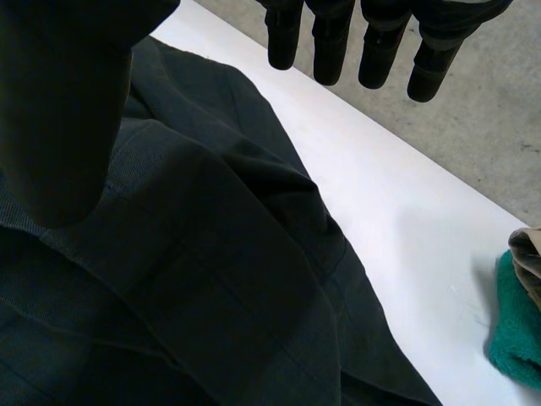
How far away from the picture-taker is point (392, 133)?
0.661 metres

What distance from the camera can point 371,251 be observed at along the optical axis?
347 mm

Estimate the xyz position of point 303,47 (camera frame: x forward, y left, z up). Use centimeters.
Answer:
(64.8, -7.1, 29.8)

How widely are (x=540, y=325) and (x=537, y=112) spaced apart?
1.275ft

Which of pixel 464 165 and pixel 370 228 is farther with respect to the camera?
pixel 464 165

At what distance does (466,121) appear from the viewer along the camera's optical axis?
591 mm

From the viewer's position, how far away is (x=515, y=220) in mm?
594

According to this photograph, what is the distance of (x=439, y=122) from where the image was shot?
614 mm

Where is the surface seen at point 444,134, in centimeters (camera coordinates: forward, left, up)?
(62.0, -33.1, 12.2)

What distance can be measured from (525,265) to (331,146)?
0.262m

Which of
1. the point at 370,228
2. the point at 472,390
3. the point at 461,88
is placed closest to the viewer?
the point at 472,390

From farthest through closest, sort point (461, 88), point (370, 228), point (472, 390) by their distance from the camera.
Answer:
point (461, 88)
point (370, 228)
point (472, 390)

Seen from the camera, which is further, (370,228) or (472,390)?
(370,228)

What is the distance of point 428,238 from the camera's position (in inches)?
16.20

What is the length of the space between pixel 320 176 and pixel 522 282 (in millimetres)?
241

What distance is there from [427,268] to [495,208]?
330 mm

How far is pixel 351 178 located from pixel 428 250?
0.418ft

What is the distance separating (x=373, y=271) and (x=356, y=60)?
445 mm

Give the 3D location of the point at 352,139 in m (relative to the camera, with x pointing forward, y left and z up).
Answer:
(0.522, -0.132, 0.094)

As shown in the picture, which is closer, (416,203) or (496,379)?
(496,379)

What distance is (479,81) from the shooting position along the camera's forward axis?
0.550 meters

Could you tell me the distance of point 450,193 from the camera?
0.553 metres

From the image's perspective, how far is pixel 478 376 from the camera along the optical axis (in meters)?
0.284
